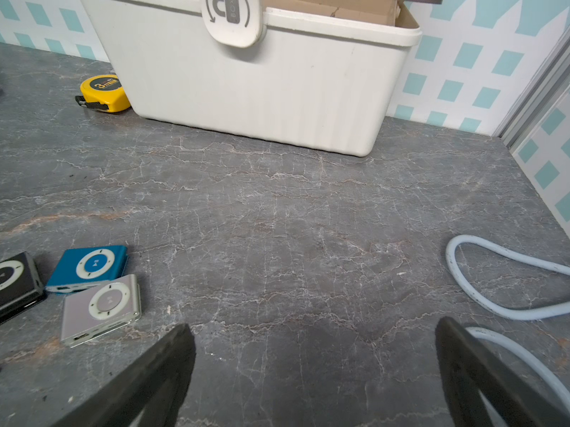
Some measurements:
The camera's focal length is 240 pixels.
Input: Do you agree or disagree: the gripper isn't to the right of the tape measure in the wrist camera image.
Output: Disagree
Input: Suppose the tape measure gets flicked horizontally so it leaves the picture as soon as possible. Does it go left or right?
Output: Left
